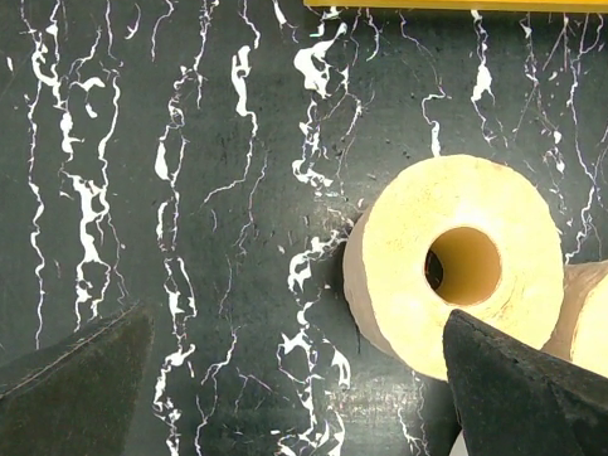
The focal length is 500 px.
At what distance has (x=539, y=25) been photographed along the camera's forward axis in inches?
14.77

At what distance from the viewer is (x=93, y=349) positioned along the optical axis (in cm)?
10.9

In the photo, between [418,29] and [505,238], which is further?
[418,29]

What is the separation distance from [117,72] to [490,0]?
0.904 feet

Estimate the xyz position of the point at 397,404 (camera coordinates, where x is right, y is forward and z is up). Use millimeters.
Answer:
(66, 342, -125)

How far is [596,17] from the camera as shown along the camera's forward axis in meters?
0.377

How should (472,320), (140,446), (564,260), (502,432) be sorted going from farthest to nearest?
(564,260)
(140,446)
(472,320)
(502,432)

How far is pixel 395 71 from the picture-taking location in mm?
368

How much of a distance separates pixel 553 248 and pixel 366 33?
0.212 meters

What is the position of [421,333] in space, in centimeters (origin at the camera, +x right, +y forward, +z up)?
(5.8, 24.2, -5.2)

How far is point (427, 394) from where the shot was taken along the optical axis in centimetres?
34.3

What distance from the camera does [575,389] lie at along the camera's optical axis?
3.23 inches

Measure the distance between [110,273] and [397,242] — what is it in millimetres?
210

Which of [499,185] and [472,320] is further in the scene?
[499,185]

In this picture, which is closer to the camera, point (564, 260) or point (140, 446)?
point (140, 446)

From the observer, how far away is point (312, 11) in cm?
37.1

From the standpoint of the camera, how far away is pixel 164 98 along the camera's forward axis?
36.1 centimetres

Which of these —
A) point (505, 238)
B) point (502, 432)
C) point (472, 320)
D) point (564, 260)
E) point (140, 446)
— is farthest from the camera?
point (564, 260)

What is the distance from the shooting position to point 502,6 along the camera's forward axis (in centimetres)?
37.2

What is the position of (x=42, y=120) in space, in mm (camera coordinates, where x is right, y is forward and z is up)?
(-189, 357, 77)

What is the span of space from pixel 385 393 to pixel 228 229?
161 millimetres

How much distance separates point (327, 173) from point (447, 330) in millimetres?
226

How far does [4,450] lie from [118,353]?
0.048 meters
